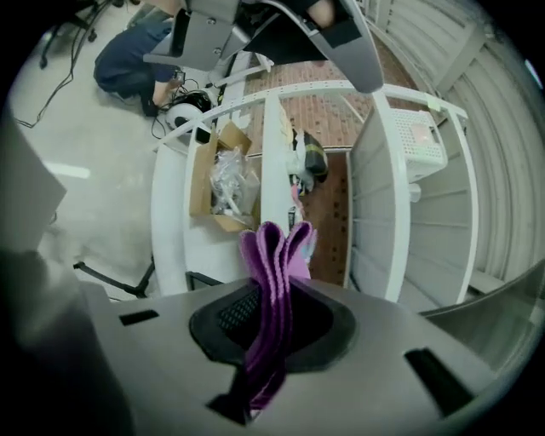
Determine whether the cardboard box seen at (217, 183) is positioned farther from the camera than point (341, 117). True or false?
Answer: false
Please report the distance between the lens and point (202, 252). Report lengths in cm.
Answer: 59.7 cm
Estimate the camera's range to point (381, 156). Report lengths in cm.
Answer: 39.6 cm
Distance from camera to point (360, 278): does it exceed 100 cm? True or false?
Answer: false
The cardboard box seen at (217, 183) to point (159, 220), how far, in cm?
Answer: 65.9 cm
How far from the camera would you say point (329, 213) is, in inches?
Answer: 37.5 in
